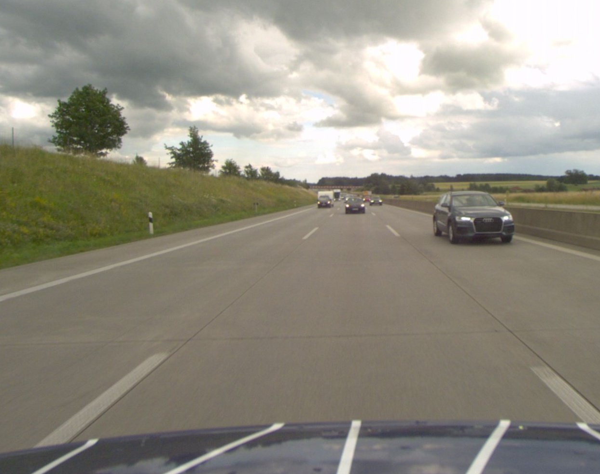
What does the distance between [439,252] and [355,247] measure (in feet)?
9.48

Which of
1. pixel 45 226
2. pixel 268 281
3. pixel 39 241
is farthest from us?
pixel 45 226

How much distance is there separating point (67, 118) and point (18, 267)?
114 feet

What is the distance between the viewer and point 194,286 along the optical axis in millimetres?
8856

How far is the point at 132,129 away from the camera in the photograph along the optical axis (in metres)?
47.1

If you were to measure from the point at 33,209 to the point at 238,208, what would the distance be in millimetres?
26071

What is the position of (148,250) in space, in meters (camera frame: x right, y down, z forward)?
(-4.88, 0.40, 15.62)

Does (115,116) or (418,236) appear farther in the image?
(115,116)

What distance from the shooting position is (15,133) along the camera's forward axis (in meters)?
29.5

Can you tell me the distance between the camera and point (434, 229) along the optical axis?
15.9 meters

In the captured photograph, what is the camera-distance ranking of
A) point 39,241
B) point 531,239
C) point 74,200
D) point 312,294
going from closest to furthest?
point 312,294, point 531,239, point 39,241, point 74,200

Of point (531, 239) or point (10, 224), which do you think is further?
point (10, 224)

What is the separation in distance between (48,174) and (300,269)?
22.5 metres

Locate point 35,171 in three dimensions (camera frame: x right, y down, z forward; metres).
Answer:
(-14.62, -3.84, 26.99)

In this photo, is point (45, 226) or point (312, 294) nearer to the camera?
point (312, 294)

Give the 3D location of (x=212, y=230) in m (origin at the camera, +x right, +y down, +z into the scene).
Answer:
(-4.40, -0.44, 24.29)

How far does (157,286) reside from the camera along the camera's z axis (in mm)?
9093

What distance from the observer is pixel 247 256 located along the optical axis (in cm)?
1306

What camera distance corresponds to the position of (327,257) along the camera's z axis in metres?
11.8

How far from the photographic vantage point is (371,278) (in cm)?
867

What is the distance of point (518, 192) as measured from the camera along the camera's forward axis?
73.2 m

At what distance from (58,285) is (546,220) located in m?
13.3

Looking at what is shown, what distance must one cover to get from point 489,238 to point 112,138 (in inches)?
1645
